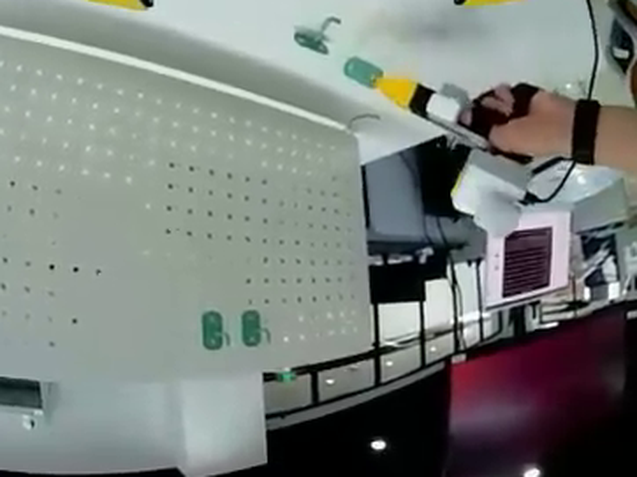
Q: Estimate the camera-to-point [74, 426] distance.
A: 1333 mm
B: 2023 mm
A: B
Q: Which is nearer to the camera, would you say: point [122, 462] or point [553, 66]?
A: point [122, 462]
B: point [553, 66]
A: B
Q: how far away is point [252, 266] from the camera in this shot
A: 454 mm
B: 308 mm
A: A
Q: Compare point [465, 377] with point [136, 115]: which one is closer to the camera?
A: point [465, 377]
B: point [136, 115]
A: B
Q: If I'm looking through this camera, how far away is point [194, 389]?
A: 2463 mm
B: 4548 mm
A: A
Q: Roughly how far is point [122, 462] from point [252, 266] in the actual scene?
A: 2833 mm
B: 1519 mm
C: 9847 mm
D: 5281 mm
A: A
